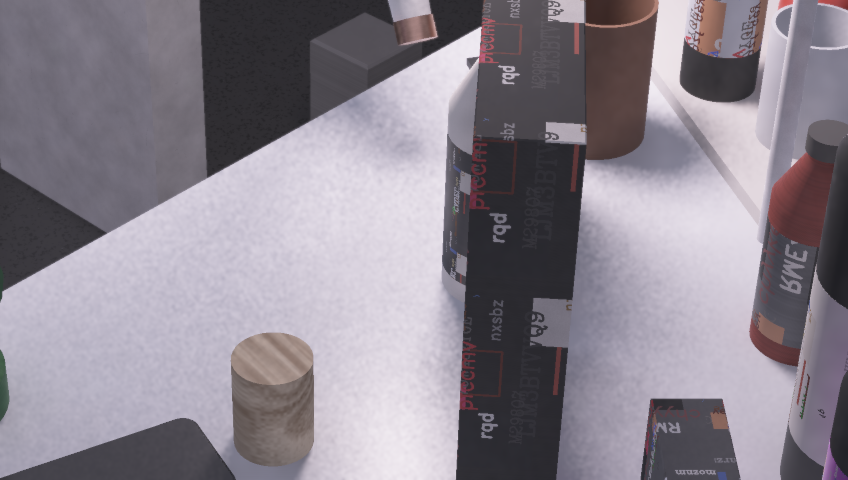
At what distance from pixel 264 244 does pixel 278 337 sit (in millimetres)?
197

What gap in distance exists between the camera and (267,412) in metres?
1.19

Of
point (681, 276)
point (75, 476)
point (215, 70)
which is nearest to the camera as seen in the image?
point (75, 476)

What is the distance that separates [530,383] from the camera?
107.9 centimetres

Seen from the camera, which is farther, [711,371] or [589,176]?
[589,176]

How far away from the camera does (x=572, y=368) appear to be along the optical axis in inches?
51.03

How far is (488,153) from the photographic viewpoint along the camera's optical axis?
99.3 cm

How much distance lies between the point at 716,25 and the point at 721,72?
41 millimetres

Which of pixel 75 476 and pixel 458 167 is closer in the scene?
pixel 75 476

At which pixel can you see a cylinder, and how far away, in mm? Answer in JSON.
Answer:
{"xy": [273, 398], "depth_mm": 1180}

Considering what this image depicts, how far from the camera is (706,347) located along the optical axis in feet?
4.32

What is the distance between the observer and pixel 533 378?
107.6cm

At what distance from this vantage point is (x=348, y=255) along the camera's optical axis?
1.39 meters

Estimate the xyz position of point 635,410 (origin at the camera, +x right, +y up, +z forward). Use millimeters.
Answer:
(135, -109, 1264)

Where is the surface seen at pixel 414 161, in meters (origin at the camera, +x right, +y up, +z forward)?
(-0.007, 0.059, 1.488)

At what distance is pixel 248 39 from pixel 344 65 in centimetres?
55.8

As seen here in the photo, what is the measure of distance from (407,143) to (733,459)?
59.0cm

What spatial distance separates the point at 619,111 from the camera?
1.47 metres
